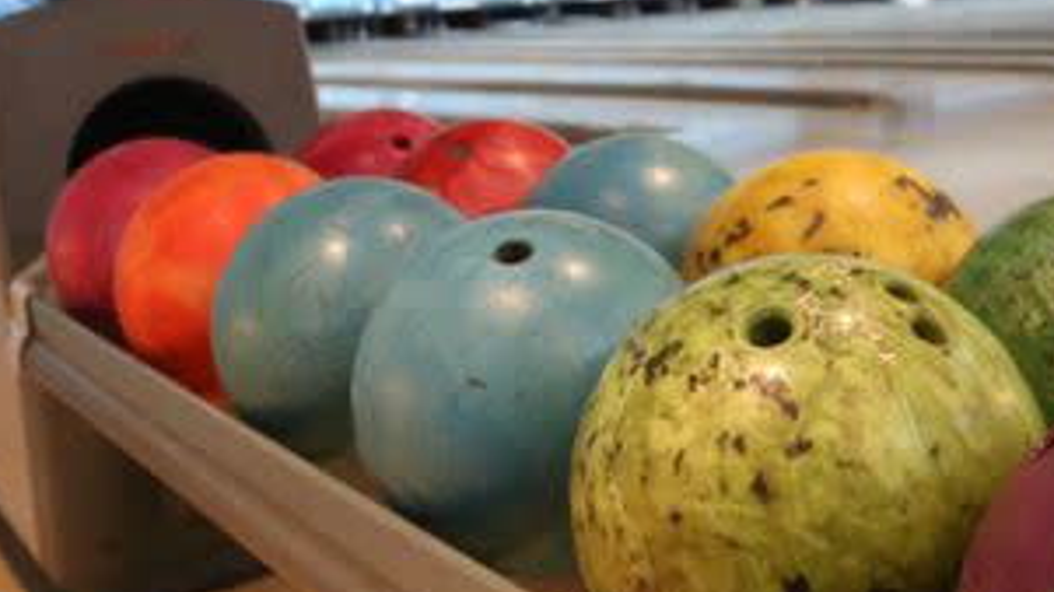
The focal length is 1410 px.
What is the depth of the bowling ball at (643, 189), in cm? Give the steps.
Opposite edges: (560, 159), (706, 217)
True size ≈ 17.1 cm
Size in the image = √((706 − 560)² + (217 − 159)²) = 157 px
Distance from the camera = focal length × true size ÷ size in the image = 1410 × 17.1 ÷ 157 = 153.6 cm
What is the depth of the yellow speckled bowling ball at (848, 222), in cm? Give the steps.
Opposite edges: (696, 225), (976, 231)
True size ≈ 25.3 cm
Size in the image = √((976 − 696)² + (231 − 225)²) = 280 px
Distance from the camera = focal length × true size ÷ size in the image = 1410 × 25.3 ÷ 280 = 127.4 cm
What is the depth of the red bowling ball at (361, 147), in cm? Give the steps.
Opposite edges: (305, 143), (429, 142)
True size ≈ 17.3 cm
Size in the image = √((429 − 305)² + (143 − 142)²) = 124 px
Distance from the camera = focal length × true size ÷ size in the image = 1410 × 17.3 ÷ 124 = 196.7 cm
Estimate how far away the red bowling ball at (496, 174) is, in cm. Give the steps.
Opposite edges: (407, 167), (553, 167)
True size ≈ 18.6 cm
Size in the image = 553 − 407 = 146 px
Distance from the camera = focal length × true size ÷ size in the image = 1410 × 18.6 ÷ 146 = 179.6 cm
